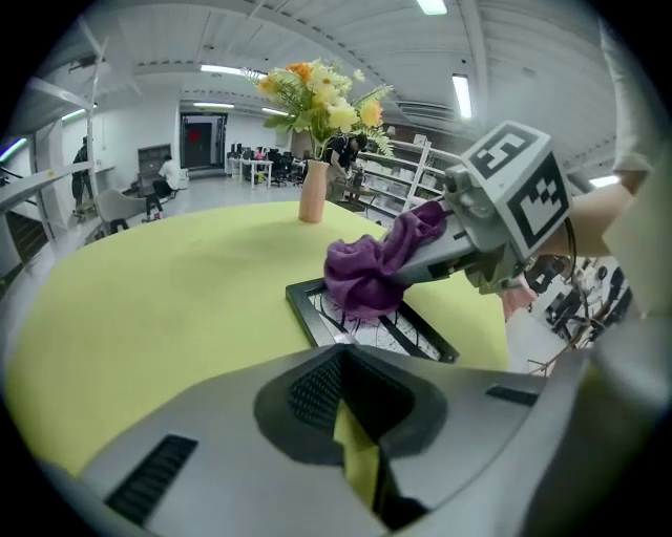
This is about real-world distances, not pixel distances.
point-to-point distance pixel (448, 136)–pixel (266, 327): 497.6 cm.
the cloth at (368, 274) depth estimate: 15.8 cm.
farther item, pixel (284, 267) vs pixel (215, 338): Pixel (284, 267).
